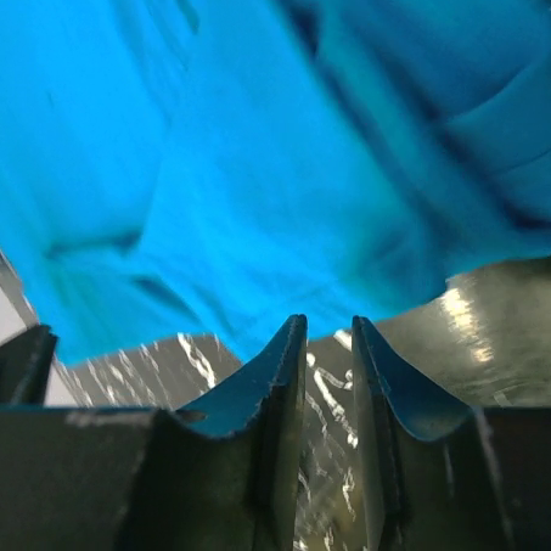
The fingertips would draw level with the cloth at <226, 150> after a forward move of 6.2 centimeters.
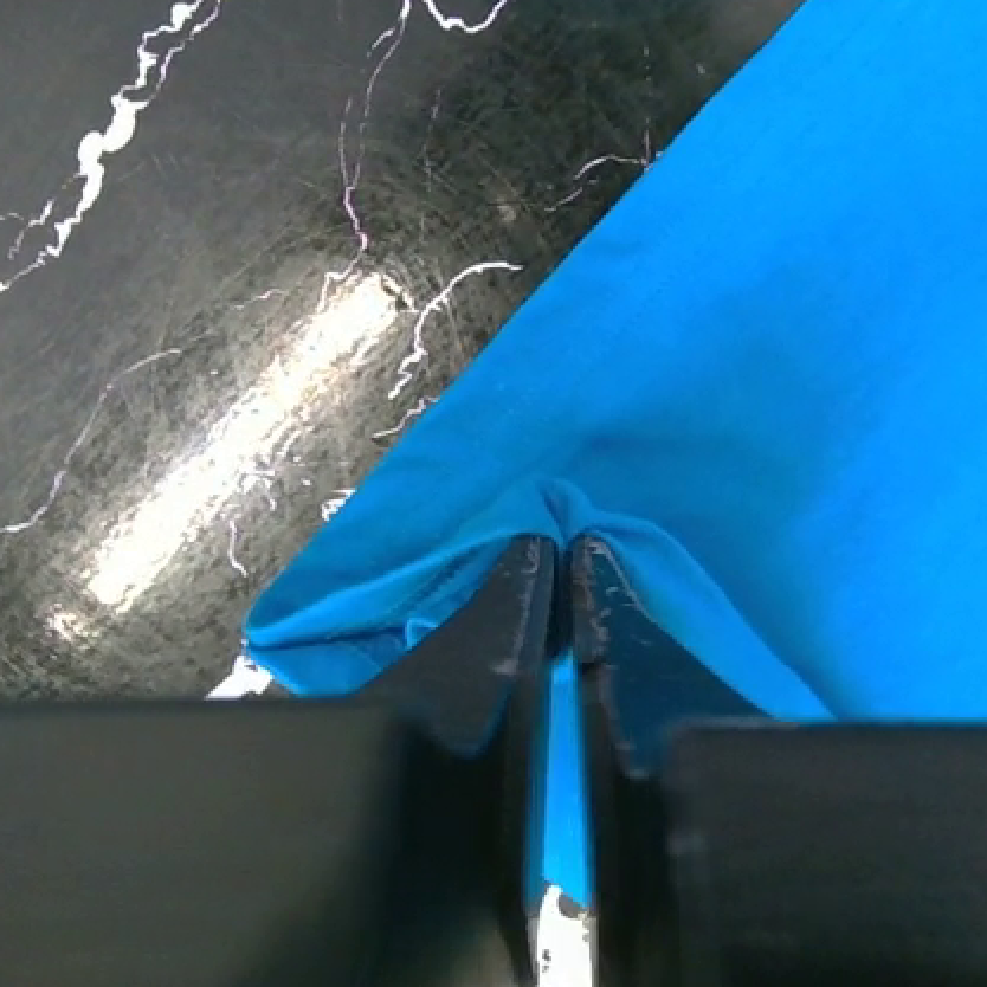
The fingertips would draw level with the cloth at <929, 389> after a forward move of 6.1 centimeters.
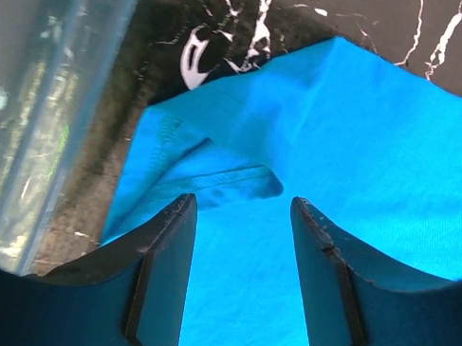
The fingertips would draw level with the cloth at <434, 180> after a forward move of 5.1 centimeters.
